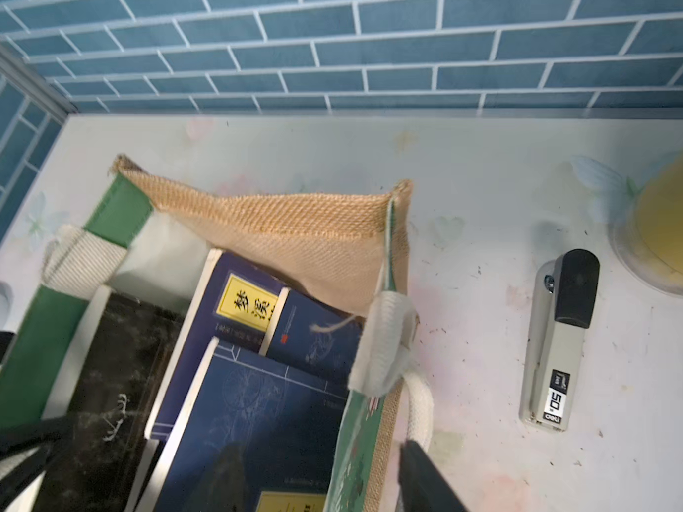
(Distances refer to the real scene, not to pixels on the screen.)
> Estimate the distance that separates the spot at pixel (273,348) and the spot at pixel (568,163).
38.8cm
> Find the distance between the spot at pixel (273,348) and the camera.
26.6cm
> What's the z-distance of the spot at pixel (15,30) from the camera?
48.6cm
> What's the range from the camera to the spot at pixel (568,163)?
41.5cm
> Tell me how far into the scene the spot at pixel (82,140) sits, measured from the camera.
58.1cm
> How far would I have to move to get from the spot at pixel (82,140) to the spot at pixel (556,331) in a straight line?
76.9cm
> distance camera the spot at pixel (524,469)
31.2cm
